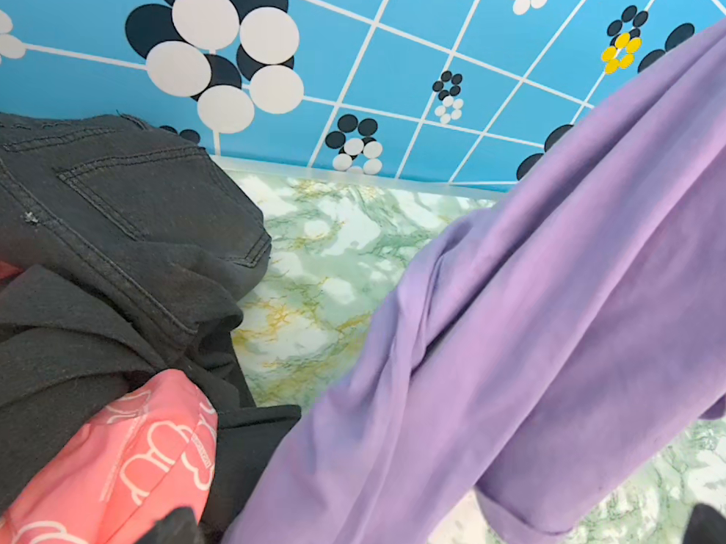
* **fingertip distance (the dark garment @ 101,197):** 15.0 inches.
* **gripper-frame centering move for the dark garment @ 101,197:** Left by 9.7 inches and down by 1.8 inches.
